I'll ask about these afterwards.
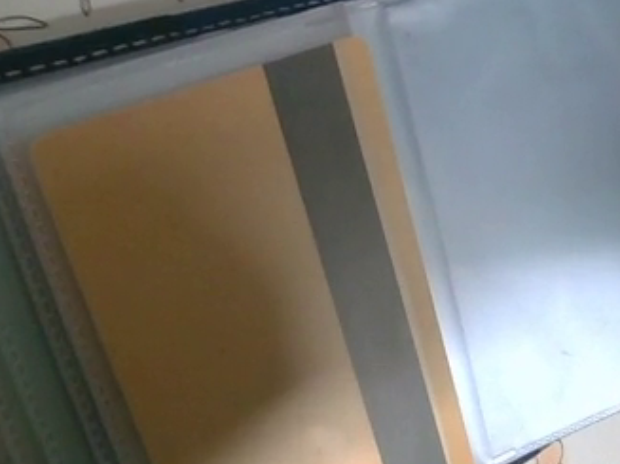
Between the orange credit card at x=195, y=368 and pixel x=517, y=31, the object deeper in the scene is pixel x=517, y=31.
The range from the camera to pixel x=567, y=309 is 148 mm.
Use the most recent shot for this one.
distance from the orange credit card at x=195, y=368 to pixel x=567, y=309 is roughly 80 mm
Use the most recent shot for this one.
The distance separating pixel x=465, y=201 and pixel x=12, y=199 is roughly 78 mm.
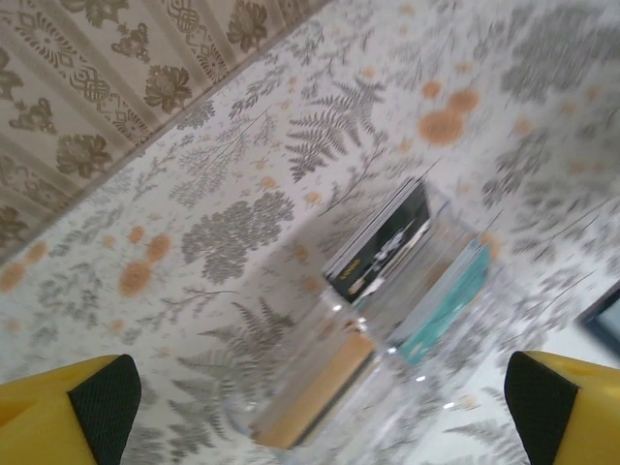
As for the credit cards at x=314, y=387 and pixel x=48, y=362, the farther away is pixel x=48, y=362.
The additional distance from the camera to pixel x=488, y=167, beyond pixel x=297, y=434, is 122 mm.
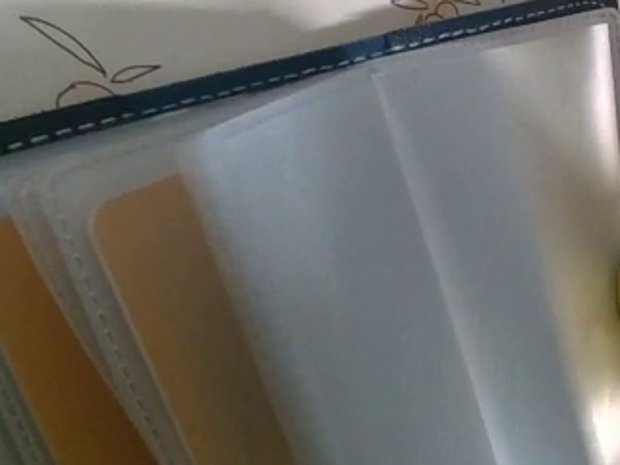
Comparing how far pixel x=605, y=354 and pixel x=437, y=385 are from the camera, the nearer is pixel x=437, y=385.
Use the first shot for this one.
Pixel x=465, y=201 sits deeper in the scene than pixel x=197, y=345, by 28 mm.
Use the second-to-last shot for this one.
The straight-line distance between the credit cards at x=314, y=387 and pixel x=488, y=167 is 266 mm.
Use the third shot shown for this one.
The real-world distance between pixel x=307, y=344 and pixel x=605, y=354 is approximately 77 mm.
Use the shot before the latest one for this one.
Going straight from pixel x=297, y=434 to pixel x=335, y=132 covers 310 mm.
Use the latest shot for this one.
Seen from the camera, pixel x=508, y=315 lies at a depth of 132 mm.
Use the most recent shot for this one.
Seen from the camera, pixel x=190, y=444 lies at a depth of 92 mm.
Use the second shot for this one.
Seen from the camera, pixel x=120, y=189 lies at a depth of 475 mm.
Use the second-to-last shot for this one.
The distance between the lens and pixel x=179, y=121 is 504 mm.
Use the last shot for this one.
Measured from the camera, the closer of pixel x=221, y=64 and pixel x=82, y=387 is pixel x=82, y=387.
